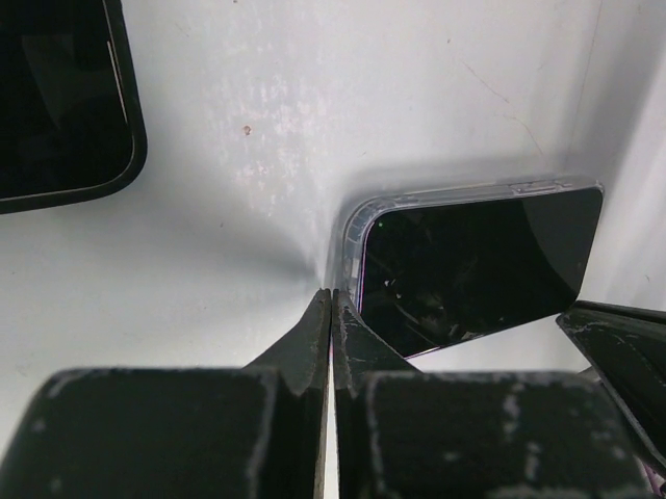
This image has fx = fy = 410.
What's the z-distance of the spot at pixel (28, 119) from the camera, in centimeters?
8.6
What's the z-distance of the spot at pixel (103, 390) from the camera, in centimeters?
3.3
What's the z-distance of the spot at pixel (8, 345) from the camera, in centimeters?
11.2
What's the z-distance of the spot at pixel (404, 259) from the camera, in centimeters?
15.1
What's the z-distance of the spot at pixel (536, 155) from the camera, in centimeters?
18.3
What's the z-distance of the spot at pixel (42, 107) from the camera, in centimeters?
8.7
